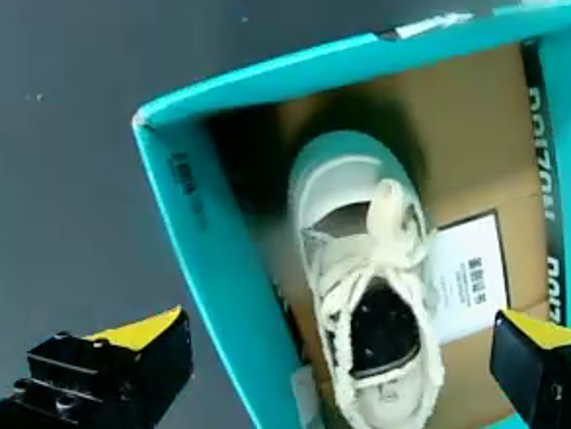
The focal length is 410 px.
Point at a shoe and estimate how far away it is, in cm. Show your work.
Pixel: (363, 233)
Opposite edges: (314, 300), (424, 273)
Span in the image = √((424 − 314)² + (300 − 273)²) = 113 px
Physical span ≈ 7.3 cm
Distance = focal length × physical span / span in the image = 410 × 7.3 / 113 = 26.5 cm
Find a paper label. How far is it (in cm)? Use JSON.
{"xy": [466, 252], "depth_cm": 35.1}
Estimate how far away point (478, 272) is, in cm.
35.5
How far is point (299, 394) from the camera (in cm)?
27.0
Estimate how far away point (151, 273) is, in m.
0.318
